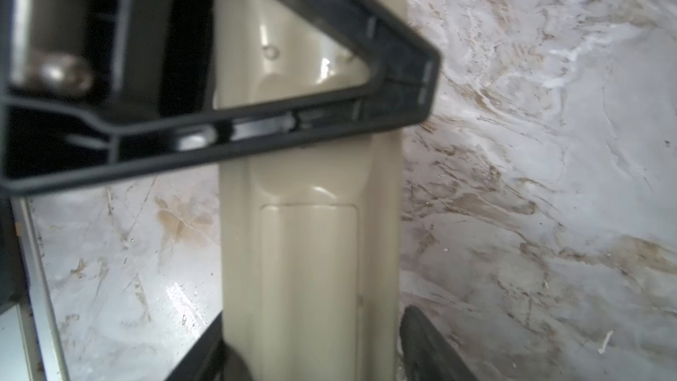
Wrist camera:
The horizontal and vertical correction to target the remote control near (307,244) is 0.1 inches left and 1.7 inches up.
The hand-frame displacement from the fingertips to the battery cover near (311,294) is 0.0 inches left, 1.3 inches up and 0.7 inches back.
